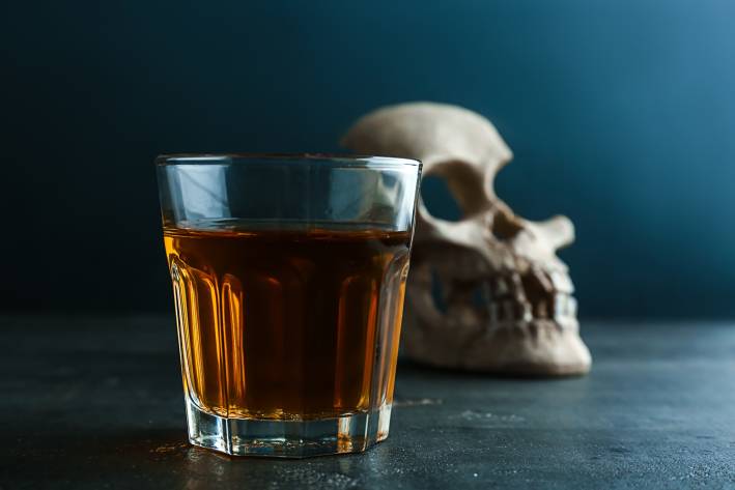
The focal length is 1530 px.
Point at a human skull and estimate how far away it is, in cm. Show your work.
Pixel: (477, 254)
Endpoints: (411, 105), (533, 374)
Apparent span = √((533 - 411)² + (374 - 105)²) = 295 px
Real span ≈ 14.0 cm
Depth = focal length · real span / apparent span = 1530 · 14.0 / 295 = 72.6 cm
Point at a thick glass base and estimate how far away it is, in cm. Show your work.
Pixel: (286, 433)
Endpoints: (189, 433), (386, 433)
Apparent span = 386 - 189 = 197 px
Real span ≈ 6.3 cm
Depth = focal length · real span / apparent span = 1530 · 6.3 / 197 = 48.9 cm
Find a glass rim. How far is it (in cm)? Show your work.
Pixel: (285, 159)
Endpoints: (157, 159), (420, 161)
Apparent span = √((420 - 157)² + (161 - 159)²) = 263 px
Real span ≈ 8.4 cm
Depth = focal length · real span / apparent span = 1530 · 8.4 / 263 = 48.9 cm
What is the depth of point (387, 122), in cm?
72.7
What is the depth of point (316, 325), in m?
0.49
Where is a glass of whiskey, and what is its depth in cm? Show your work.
Pixel: (287, 295)
Endpoints: (285, 154), (289, 455)
Apparent span = √((289 - 285)² + (455 - 154)²) = 301 px
Real span ≈ 9.6 cm
Depth = focal length · real span / apparent span = 1530 · 9.6 / 301 = 48.8 cm
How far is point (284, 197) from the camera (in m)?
0.48
